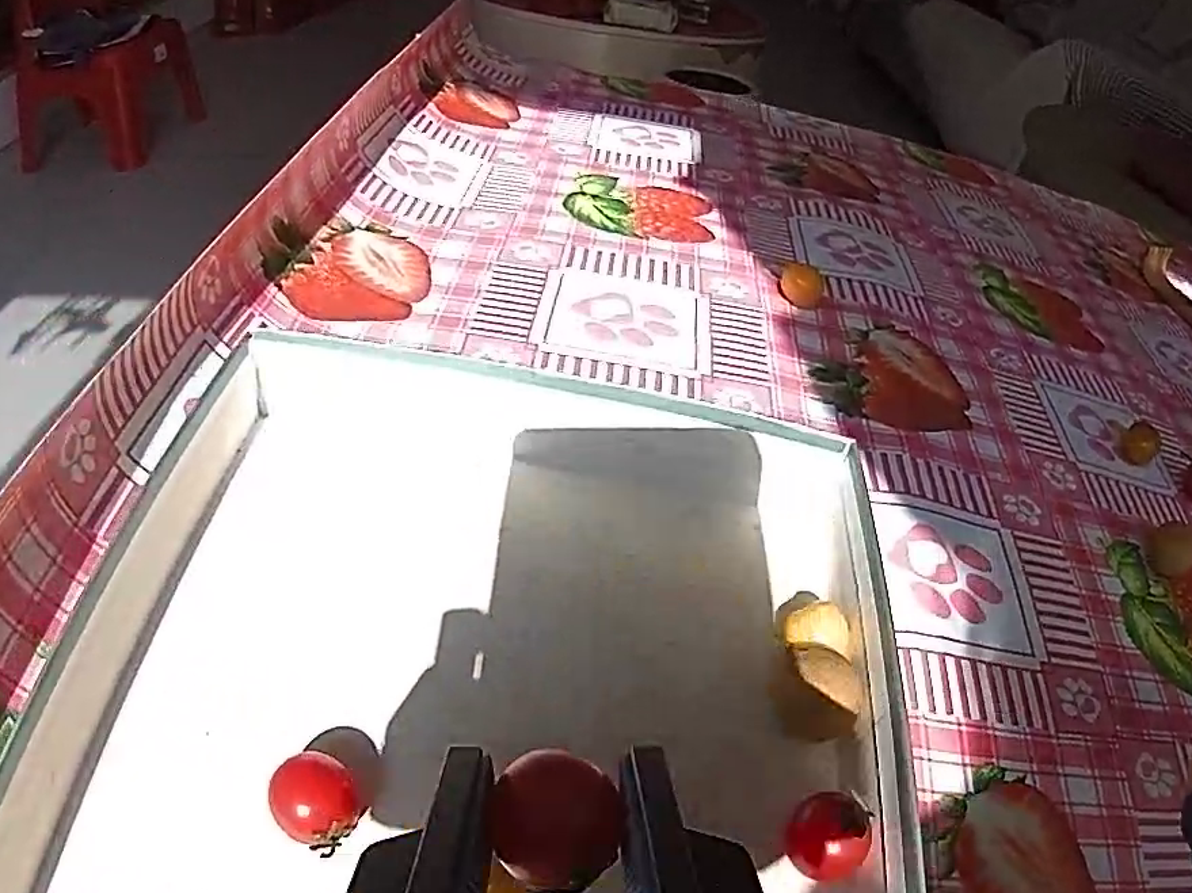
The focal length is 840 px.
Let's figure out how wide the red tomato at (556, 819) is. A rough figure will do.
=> 2 cm
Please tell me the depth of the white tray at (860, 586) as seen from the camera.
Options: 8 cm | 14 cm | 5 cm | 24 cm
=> 24 cm
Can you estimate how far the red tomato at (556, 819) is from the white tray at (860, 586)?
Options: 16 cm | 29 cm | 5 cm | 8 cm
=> 16 cm
